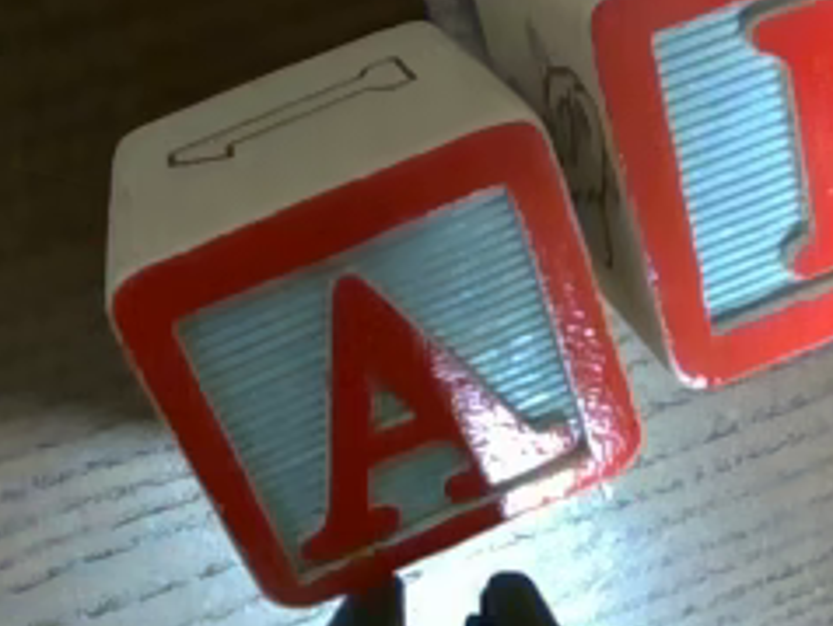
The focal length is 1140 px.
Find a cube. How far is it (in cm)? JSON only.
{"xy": [348, 278], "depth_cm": 7.1}
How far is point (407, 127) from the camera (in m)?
0.07
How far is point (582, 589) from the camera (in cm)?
12.5
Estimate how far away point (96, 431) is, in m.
0.10
